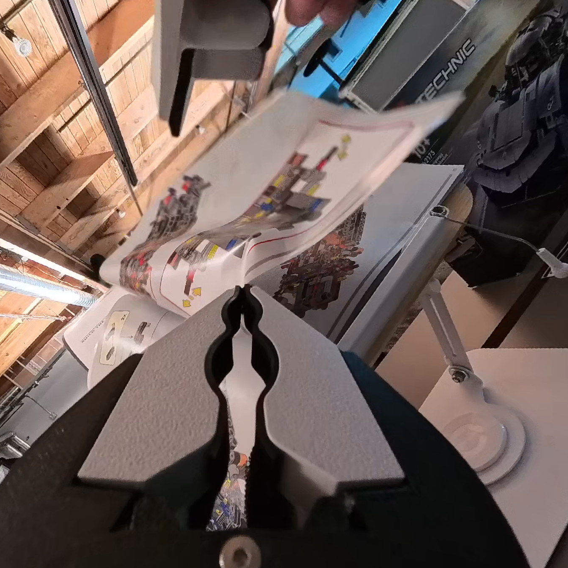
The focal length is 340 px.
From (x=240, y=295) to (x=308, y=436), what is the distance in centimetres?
6.4

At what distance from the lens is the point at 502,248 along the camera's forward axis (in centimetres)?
46.1

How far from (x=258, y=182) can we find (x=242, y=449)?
156 millimetres

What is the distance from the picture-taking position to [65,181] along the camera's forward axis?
404.8 centimetres

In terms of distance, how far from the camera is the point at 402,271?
251mm

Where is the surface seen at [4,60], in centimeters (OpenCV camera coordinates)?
(-219.5, -172.1, 260.2)

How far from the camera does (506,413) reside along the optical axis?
30.8cm

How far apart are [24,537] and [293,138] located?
213mm

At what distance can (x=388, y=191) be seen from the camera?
1.100 ft

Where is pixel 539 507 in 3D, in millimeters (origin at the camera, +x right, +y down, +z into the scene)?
(171, 154, 238)

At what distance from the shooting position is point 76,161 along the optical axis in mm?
4122

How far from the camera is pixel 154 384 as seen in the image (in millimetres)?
78

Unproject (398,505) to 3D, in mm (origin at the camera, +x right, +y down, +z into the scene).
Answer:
(20, 39, 58)

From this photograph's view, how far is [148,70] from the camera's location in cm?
423.4

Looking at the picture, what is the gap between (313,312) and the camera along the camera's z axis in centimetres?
24.8
